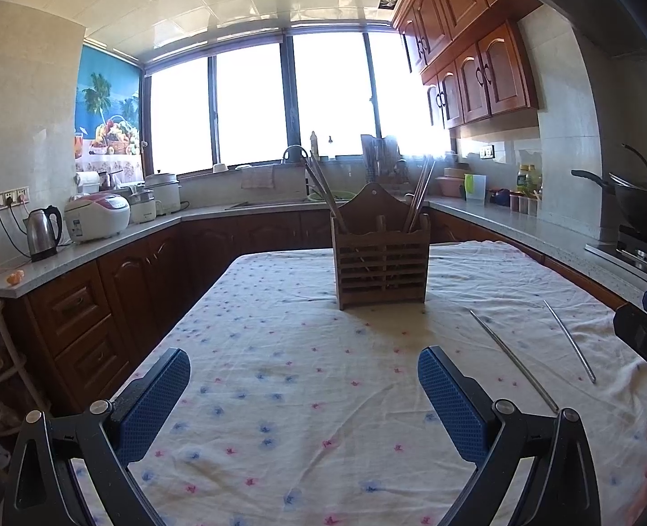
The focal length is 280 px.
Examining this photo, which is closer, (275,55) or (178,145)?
(275,55)

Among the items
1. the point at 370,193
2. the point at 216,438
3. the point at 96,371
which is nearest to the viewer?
the point at 216,438

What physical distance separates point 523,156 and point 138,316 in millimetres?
2123

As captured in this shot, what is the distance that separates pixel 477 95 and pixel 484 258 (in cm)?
107.6

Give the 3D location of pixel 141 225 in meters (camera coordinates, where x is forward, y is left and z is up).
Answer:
(1.283, 0.994, 0.216)

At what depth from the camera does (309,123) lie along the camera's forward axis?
1984mm

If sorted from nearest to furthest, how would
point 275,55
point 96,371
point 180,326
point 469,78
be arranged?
point 180,326 → point 96,371 → point 469,78 → point 275,55

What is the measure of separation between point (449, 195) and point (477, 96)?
72.8cm

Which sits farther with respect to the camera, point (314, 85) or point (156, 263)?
point (314, 85)

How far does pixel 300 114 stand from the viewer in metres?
1.964

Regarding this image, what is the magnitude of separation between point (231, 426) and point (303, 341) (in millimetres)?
150

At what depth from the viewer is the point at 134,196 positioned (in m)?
1.344

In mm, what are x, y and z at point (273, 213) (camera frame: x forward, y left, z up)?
(1461, 269, 267)

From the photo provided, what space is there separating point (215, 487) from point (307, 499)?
0.068 metres

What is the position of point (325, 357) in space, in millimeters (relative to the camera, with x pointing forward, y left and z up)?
(302, -3, -106)

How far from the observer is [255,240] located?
1.507m

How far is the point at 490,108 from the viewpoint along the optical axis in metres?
1.014

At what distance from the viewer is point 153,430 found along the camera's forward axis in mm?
66

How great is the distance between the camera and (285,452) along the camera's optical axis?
17.9cm

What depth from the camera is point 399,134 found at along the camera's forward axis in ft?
6.535

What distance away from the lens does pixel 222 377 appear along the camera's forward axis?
267 mm

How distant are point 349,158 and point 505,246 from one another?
1478 millimetres
